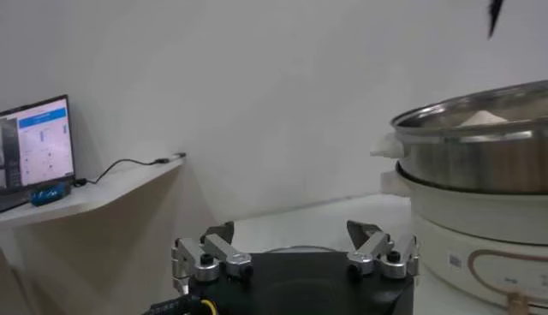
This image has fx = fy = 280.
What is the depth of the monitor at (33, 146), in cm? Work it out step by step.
Real size ~ 22.8 cm
Edge pixels: (30, 104), (37, 183)
Size in the image = sqrt((37 - 30)**2 + (183 - 104)**2) = 79 px
Depth = focal length * real size / size in the image = 280 * 22.8 / 79 = 80.8 cm
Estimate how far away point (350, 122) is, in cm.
71.3
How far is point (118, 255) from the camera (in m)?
0.89
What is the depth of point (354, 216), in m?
0.65
